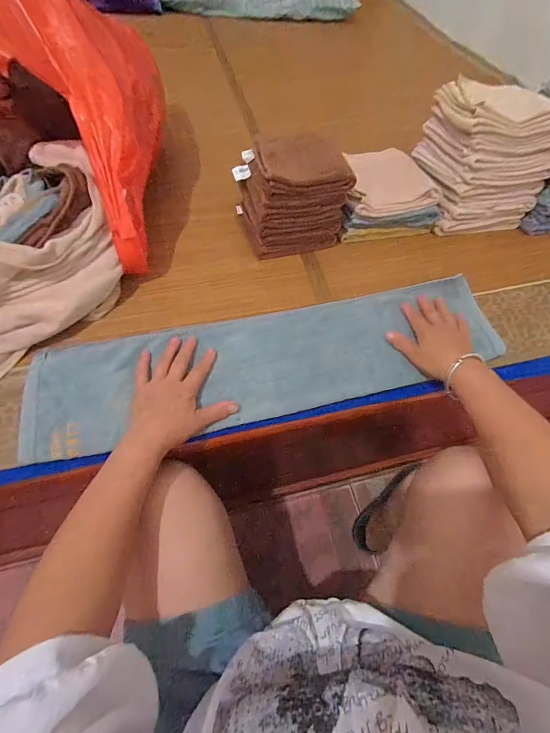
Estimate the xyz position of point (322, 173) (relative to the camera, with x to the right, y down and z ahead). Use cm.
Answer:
(7.5, -30.2, 55.2)

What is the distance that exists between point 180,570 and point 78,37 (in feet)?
2.177

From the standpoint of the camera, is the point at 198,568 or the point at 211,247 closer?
the point at 198,568

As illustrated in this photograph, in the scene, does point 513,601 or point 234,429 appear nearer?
point 513,601

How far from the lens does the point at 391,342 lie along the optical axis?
1.716 ft

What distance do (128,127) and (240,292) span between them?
27.3 centimetres

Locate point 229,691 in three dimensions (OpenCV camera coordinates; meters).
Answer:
(-0.038, 0.273, 0.300)

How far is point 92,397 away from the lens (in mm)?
458

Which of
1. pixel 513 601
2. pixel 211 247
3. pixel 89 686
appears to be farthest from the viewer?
pixel 211 247

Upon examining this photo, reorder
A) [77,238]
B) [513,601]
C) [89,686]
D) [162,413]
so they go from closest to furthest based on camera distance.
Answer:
1. [89,686]
2. [513,601]
3. [162,413]
4. [77,238]

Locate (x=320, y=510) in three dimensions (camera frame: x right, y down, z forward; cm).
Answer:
(10.6, 33.5, 83.0)

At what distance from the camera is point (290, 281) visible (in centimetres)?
59.4

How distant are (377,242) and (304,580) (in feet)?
2.313

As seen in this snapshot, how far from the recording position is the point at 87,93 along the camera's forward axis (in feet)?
1.491

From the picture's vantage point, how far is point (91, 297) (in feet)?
1.652

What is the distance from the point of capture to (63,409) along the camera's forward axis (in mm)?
449

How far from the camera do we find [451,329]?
51.7cm

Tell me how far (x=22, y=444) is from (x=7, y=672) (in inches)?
9.50

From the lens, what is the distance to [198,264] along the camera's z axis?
23.43 inches

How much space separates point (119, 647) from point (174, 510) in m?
0.148

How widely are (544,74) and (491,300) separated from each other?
1.468 metres

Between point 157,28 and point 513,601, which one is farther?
point 157,28

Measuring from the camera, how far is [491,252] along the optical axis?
0.648 m
